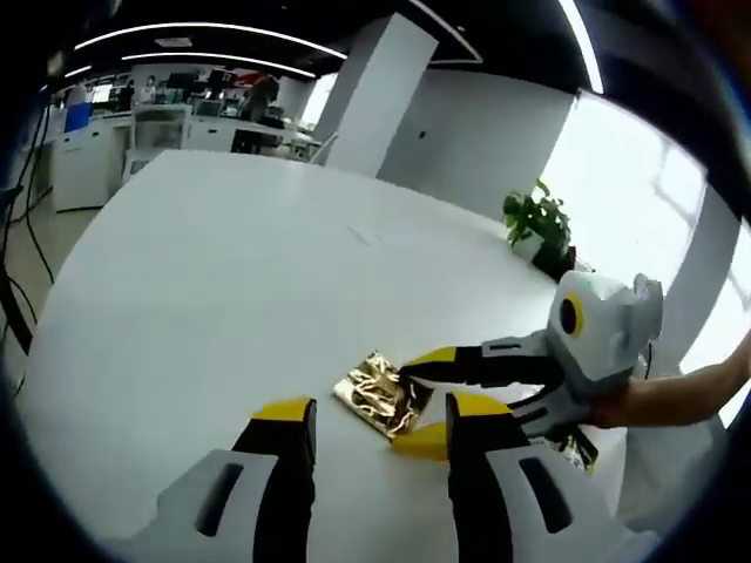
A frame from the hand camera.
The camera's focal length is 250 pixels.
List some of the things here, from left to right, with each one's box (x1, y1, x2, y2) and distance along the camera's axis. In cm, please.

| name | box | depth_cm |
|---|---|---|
| white cabinet | [187, 121, 236, 152] | 130.0 |
| green potted plant | [503, 179, 570, 263] | 87.1 |

